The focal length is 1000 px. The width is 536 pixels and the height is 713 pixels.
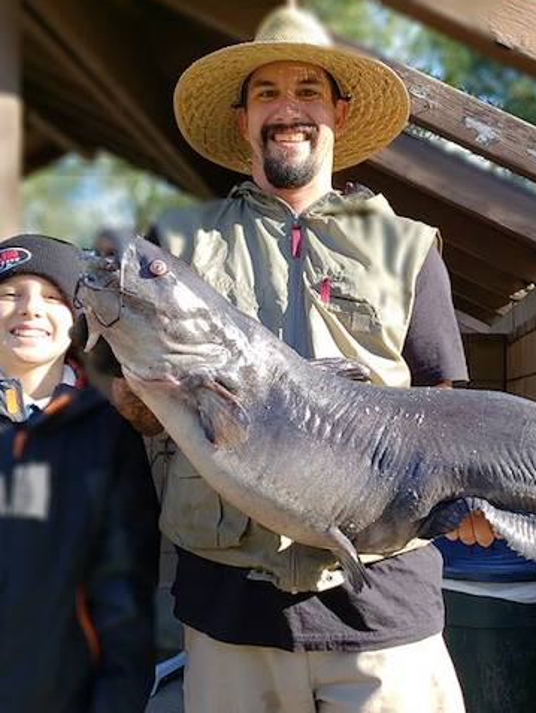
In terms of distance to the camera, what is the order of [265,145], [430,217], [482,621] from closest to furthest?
1. [265,145]
2. [482,621]
3. [430,217]

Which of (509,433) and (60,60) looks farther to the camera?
(60,60)

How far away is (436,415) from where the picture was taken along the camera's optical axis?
2.23 metres

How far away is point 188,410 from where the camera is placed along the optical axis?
2.13 meters

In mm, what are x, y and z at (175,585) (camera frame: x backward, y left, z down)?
(-2579, 237, 590)

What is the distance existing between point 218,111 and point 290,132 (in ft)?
1.61

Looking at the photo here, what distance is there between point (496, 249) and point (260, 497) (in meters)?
4.73

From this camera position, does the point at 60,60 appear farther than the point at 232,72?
Yes

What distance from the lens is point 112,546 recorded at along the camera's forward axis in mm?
2439

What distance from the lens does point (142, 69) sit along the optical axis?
7489mm

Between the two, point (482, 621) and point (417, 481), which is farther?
point (482, 621)

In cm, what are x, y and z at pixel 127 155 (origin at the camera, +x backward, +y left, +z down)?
(-1159, 158, -228)

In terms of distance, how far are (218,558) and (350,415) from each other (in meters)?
0.49

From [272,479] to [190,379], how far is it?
28 cm

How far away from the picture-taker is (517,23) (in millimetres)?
3135

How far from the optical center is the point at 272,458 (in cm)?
214

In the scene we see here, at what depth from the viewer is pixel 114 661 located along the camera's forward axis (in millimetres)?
2398

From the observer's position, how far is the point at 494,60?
3.21m

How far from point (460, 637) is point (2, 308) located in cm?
285

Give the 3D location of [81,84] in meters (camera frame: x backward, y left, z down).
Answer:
(-7.38, 1.33, -1.96)

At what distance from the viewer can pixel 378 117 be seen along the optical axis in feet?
9.95

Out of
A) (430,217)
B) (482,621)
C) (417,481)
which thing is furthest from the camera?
(430,217)

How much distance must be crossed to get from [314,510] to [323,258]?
26.9 inches
